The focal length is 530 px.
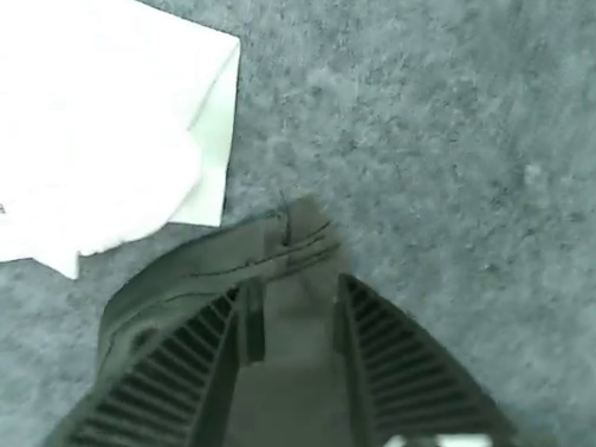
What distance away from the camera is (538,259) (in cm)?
19.3

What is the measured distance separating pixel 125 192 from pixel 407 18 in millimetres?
96

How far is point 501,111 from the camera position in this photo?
173 mm

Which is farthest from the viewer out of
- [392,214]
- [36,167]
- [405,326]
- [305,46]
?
[392,214]

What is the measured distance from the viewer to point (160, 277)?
164mm

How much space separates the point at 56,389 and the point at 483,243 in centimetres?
15.2

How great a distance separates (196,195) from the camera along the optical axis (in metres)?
0.156

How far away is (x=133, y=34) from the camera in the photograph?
14.1 centimetres

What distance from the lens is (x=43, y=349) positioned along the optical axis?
0.172 meters

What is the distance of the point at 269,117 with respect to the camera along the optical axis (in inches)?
6.33

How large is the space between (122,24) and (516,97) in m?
0.122

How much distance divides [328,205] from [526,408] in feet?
0.389

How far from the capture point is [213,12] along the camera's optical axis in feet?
0.487

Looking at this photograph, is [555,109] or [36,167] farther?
[555,109]

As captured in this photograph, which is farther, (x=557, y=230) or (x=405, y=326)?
(x=557, y=230)

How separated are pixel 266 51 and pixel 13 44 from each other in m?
0.066

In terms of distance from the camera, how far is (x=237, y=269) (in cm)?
16.4

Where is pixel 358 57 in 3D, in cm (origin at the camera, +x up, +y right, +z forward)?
(5.0, 1.8, 15.9)

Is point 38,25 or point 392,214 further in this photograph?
point 392,214

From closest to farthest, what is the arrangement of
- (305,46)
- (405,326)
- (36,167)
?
(405,326), (36,167), (305,46)

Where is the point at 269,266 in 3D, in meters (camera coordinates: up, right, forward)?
(-0.013, -0.009, 0.166)

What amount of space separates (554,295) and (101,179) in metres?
0.162

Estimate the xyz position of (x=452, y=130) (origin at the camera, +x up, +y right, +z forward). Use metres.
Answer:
(0.030, 0.050, 0.172)
